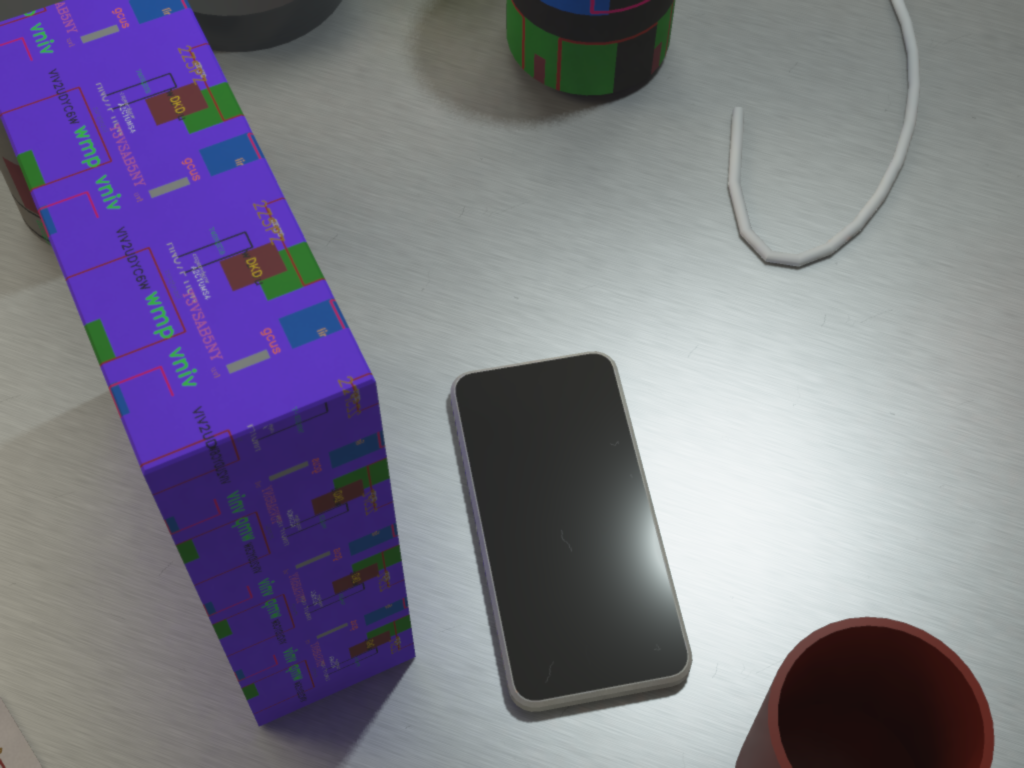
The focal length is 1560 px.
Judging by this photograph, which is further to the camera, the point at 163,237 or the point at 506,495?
the point at 506,495

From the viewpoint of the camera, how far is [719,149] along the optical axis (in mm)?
687

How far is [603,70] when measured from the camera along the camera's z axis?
26.78 inches

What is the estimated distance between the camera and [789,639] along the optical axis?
1.891 feet

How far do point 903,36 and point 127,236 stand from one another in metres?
0.432

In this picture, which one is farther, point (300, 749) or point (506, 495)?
point (506, 495)

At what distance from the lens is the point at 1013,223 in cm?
66.9

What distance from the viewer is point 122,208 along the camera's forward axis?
417 mm

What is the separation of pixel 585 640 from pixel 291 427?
0.211 meters

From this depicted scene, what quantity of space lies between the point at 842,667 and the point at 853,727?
1.66 inches

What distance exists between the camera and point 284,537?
1.449ft

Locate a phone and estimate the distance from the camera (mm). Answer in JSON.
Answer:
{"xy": [568, 533], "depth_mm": 588}

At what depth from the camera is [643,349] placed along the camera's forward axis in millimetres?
637

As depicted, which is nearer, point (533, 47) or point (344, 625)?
point (344, 625)

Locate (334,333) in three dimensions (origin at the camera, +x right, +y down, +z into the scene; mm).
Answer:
(-45, -13, 398)

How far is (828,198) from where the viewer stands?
0.675 meters

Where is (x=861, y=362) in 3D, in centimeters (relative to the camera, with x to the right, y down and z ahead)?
(14.2, -0.9, 63.5)

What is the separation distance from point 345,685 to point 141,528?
103 millimetres
